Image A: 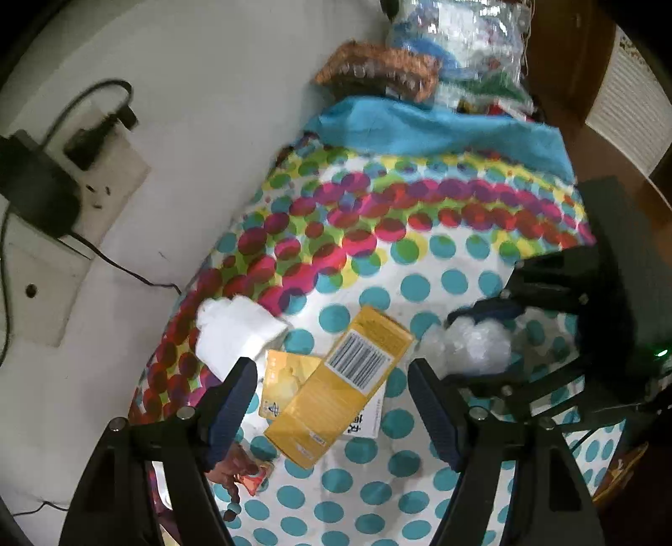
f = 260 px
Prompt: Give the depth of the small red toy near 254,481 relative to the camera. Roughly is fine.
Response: Somewhere near 15 centimetres.

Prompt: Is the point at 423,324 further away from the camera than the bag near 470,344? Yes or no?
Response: yes

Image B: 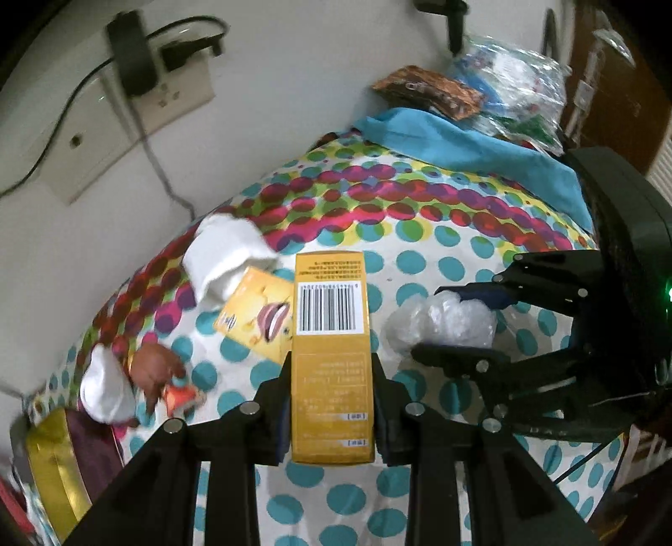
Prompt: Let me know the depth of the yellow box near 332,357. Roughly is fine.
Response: About 9 centimetres from the camera.

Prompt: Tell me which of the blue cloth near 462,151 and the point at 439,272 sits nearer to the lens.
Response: Looks like the point at 439,272.

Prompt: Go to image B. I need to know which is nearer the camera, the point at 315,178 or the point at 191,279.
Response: I'd say the point at 191,279.

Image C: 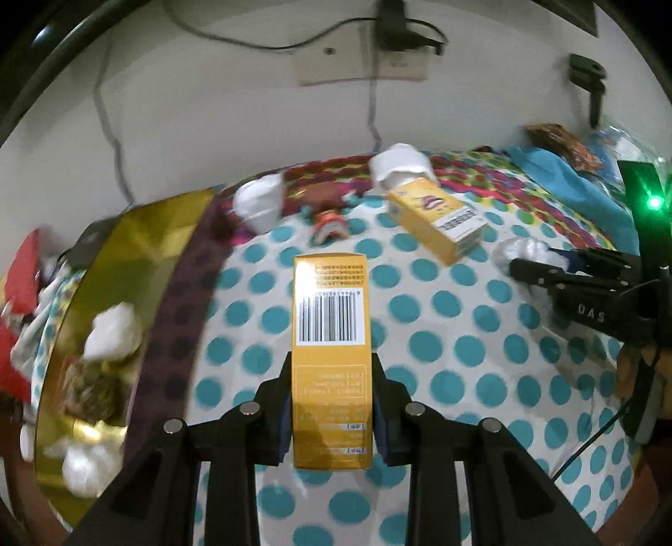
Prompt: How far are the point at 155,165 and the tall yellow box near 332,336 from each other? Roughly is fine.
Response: My estimate is 38 centimetres.

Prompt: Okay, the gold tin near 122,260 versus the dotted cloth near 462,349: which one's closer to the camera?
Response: The dotted cloth is nearer.

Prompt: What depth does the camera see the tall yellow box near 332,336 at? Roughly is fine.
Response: I'd estimate 9 centimetres.

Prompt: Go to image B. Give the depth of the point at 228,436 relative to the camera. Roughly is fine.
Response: Its depth is about 6 centimetres.

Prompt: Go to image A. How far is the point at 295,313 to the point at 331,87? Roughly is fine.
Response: That's roughly 28 centimetres.

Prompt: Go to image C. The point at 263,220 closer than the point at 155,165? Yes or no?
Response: yes

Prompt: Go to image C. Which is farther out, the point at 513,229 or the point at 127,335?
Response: I'd go with the point at 513,229.

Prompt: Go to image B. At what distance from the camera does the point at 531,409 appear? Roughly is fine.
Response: 8 centimetres.

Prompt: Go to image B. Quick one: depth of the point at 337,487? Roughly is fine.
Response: I'd estimate 13 centimetres.

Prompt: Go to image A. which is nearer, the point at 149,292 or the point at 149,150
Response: Closer: the point at 149,150

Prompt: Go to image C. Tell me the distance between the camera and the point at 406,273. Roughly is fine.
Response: 20 centimetres, roughly.

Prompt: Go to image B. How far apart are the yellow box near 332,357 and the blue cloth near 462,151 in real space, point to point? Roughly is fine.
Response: Estimated: 27 centimetres.

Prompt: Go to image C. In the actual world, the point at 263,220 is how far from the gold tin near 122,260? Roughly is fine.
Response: roughly 19 centimetres

